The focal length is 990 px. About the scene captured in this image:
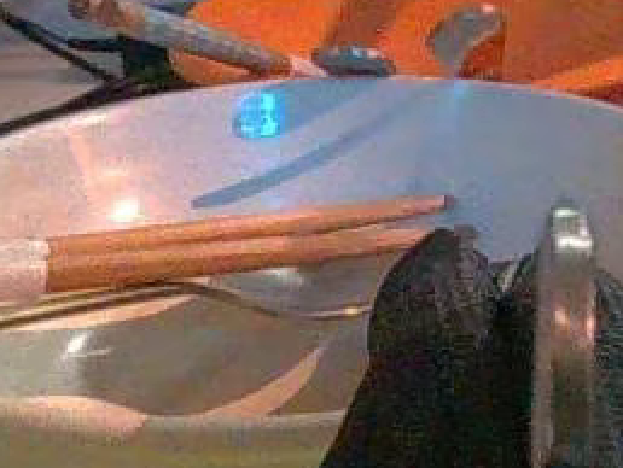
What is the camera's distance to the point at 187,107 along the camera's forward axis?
0.785ft

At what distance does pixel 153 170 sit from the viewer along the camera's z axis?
0.234 meters

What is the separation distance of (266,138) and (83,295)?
83mm

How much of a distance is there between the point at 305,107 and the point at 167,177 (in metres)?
0.038

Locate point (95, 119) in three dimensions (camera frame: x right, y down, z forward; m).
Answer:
(-0.049, -0.026, 0.230)

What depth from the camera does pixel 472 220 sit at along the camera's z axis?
22.7cm

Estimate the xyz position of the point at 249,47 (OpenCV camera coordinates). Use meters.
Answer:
(-0.015, -0.048, 0.255)

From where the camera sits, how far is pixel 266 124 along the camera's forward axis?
0.243 m

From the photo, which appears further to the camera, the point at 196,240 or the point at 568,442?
the point at 196,240

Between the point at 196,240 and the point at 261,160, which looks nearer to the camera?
the point at 196,240

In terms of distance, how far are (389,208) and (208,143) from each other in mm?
51

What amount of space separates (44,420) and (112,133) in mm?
124

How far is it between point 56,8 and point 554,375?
21.87 inches

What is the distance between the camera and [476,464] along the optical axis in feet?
0.215

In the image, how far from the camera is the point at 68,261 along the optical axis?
166 mm

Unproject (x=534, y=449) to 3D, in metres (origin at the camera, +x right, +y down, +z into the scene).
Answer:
(0.015, 0.014, 0.064)

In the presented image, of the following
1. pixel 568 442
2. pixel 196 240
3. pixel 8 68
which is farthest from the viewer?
pixel 8 68

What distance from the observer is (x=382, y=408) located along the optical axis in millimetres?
71

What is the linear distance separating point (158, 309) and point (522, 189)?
8.6cm

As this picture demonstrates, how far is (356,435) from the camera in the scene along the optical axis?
0.233 ft

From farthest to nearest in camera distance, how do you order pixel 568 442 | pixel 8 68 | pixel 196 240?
1. pixel 8 68
2. pixel 196 240
3. pixel 568 442

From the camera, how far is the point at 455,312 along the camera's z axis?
0.254 ft
